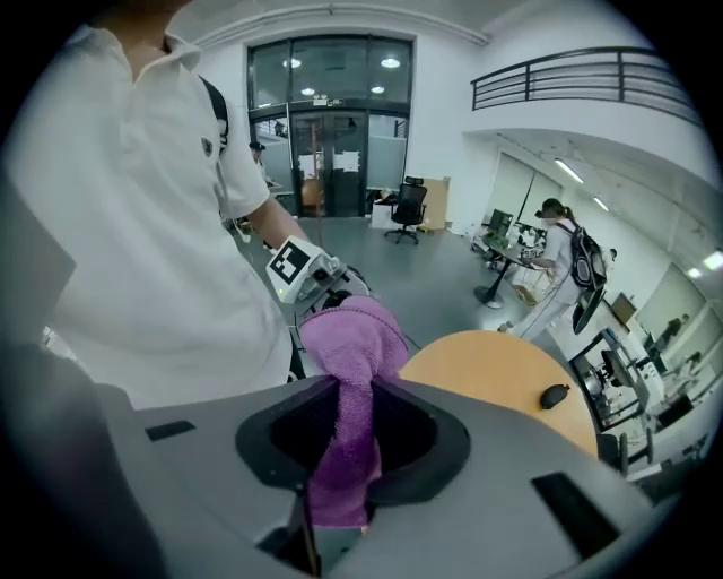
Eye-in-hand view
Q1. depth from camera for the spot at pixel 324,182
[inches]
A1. Somewhere near 140.7 inches.

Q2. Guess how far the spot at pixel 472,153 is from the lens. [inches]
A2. Looks like 114.4 inches.

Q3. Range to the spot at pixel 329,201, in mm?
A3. Depth: 3842 millimetres.

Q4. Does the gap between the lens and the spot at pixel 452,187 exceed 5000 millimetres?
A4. no

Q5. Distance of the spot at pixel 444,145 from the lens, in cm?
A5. It's roughly 285.7 centimetres from the lens.

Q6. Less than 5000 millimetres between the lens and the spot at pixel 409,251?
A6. yes

